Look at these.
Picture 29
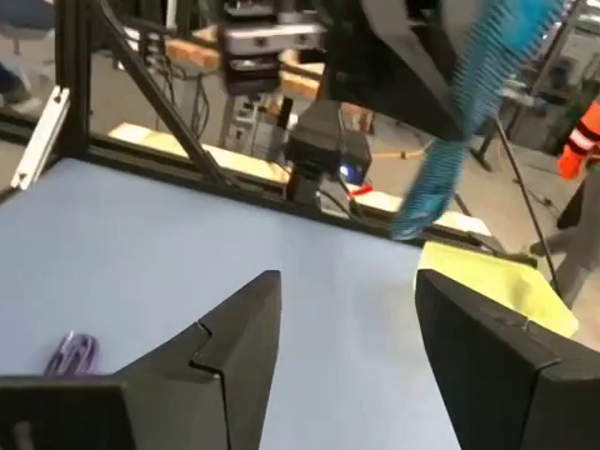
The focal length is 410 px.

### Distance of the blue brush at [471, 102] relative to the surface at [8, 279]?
distance from the surface at [8, 279] to the blue brush at [471, 102] is roughly 440 millimetres

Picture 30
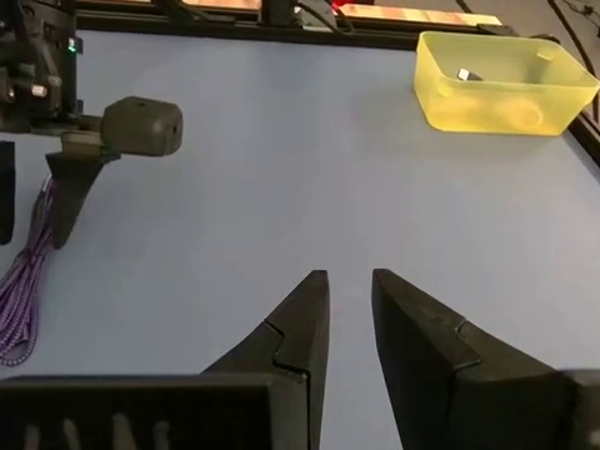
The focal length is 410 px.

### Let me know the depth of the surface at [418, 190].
The surface at [418, 190] appears at a camera distance of 384 millimetres.

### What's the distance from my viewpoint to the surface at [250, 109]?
The camera is separated from the surface at [250, 109] by 458 millimetres.

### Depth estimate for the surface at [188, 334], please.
Seen from the camera, the surface at [188, 334] lies at a depth of 272 millimetres.

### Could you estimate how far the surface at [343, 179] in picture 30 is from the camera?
Measured from the camera, the surface at [343, 179] in picture 30 is 388 millimetres away.

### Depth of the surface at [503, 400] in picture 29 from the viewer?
The distance between the lens and the surface at [503, 400] in picture 29 is 68 millimetres.

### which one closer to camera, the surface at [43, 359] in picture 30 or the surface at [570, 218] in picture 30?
In the comparison between the surface at [43, 359] in picture 30 and the surface at [570, 218] in picture 30, the closer to the camera is the surface at [43, 359] in picture 30.

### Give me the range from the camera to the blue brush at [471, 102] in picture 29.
The blue brush at [471, 102] in picture 29 sits 139 millimetres from the camera.

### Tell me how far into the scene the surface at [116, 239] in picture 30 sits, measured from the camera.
The camera is separated from the surface at [116, 239] in picture 30 by 323 millimetres.

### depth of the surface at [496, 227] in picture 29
The range from the camera to the surface at [496, 227] in picture 29 is 2787 millimetres.

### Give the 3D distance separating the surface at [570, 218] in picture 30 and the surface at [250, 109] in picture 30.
A straight line from the surface at [570, 218] in picture 30 to the surface at [250, 109] in picture 30 would be 346 millimetres long.

